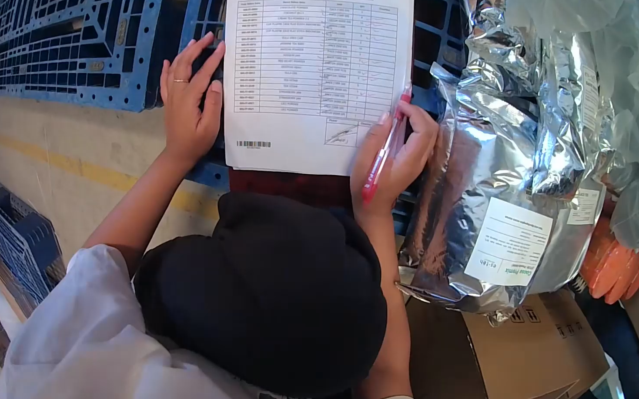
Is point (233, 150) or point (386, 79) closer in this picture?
point (386, 79)

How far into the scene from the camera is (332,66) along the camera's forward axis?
275 mm

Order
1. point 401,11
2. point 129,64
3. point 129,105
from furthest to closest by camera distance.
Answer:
point 129,105
point 129,64
point 401,11

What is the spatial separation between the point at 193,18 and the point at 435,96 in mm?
316

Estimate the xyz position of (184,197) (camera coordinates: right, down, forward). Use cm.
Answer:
(-30.4, -0.4, 55.1)

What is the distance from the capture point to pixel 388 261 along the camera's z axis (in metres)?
0.307

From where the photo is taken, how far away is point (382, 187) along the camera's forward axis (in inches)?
10.56

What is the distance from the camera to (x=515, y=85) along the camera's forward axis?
0.238m

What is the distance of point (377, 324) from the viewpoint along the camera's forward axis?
0.940 ft

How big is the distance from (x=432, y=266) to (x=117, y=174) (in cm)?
68.8

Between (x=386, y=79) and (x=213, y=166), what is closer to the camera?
(x=386, y=79)

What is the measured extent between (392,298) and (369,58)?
0.914ft

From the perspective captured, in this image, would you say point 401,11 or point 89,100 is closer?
point 401,11

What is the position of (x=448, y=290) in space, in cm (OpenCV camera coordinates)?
(14.0, 9.6, 25.2)

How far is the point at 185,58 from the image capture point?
0.811 feet

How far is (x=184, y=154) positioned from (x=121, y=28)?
24.7cm

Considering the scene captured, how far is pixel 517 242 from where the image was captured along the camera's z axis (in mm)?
209

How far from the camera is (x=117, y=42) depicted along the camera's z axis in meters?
0.265

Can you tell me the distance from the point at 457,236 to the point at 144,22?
47.9 cm

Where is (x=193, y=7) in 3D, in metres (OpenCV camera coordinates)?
(-0.153, -0.246, 0.247)

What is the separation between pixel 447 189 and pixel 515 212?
3.18 inches

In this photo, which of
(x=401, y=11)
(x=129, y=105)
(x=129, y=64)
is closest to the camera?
(x=401, y=11)

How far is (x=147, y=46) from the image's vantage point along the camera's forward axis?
271 millimetres
